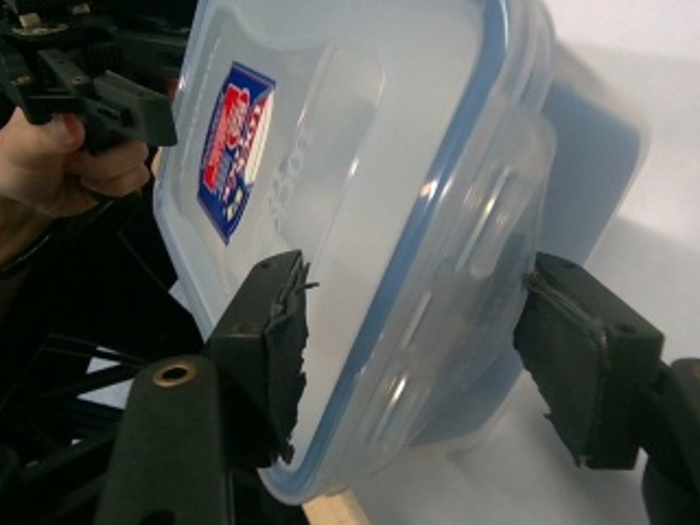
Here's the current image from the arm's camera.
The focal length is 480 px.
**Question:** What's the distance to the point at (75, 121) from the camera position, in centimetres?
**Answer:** 26.3 cm

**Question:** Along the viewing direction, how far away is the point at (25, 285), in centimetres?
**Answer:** 40.4 cm

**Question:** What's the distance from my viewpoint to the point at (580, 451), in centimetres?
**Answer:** 7.5 cm

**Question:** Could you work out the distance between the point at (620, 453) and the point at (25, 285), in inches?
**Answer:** 17.9 in

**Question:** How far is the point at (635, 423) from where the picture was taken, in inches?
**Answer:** 2.7 in

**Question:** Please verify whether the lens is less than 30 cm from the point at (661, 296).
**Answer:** yes

